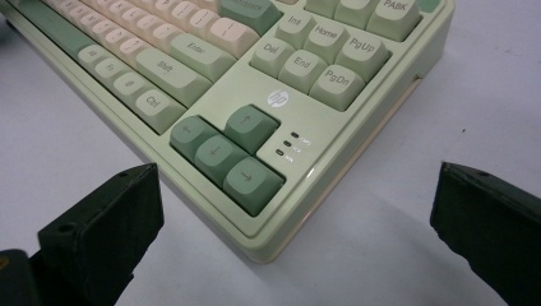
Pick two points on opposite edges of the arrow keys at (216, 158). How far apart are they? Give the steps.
Physical size ≈ 1.6 cm
Edge pixels: (205, 172), (230, 143)
Apparent size = √((230 - 205)² + (172 - 143)²) = 38 px
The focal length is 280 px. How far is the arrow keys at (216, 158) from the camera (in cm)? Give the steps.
Distance from the camera = focal length × physical size / apparent size = 280 × 1.6 / 38 = 11.8 cm
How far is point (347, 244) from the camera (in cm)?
11.5
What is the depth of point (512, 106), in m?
0.14
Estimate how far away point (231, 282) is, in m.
0.11
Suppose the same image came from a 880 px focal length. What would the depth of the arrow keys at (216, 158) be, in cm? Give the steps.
Distance from the camera = focal length × physical size / apparent size = 880 × 1.6 / 38 = 37.1 cm
